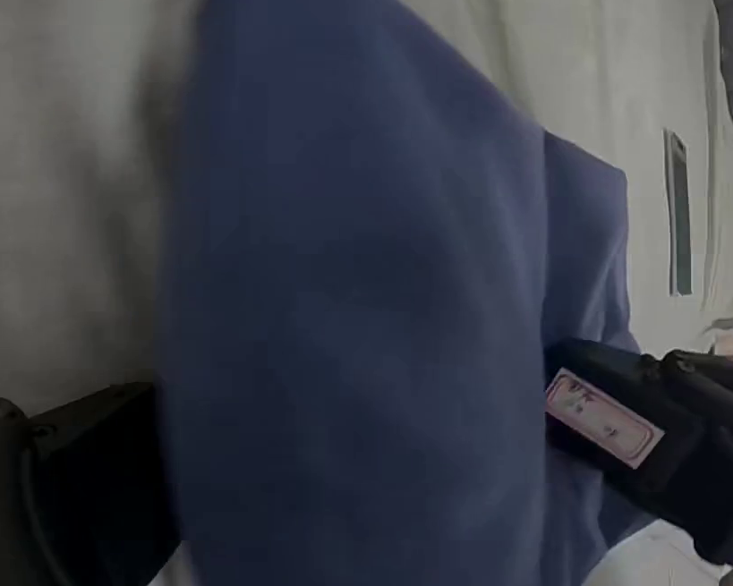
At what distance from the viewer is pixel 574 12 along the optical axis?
9.69 inches

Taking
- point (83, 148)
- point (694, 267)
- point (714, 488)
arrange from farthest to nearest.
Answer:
point (694, 267)
point (714, 488)
point (83, 148)

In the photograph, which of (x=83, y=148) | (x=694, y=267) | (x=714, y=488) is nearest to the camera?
(x=83, y=148)

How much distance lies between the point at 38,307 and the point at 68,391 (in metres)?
0.016

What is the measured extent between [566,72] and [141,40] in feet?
0.739

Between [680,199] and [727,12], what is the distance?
1.549 feet

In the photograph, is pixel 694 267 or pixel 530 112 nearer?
pixel 530 112

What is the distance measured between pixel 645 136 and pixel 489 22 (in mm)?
257

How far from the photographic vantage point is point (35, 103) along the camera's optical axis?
0.237 feet

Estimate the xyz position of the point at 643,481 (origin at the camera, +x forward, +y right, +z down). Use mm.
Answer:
(140, 81, 65)

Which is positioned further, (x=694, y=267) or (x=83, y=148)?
(x=694, y=267)

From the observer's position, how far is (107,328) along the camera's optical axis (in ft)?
0.293

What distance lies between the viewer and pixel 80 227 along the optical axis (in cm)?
8.3

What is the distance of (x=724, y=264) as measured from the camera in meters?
0.603

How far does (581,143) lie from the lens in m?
0.252

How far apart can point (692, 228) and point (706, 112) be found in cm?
22.8

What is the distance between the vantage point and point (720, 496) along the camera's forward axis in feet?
0.410

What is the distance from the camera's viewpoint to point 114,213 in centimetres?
8.7

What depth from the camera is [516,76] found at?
0.638 ft

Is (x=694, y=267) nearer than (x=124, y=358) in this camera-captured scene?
No

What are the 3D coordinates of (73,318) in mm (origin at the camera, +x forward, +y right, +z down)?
(84, -52, 8)

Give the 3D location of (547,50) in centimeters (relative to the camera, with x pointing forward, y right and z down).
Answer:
(21.8, 8.8, -11.8)

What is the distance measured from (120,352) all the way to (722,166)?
2.496 ft
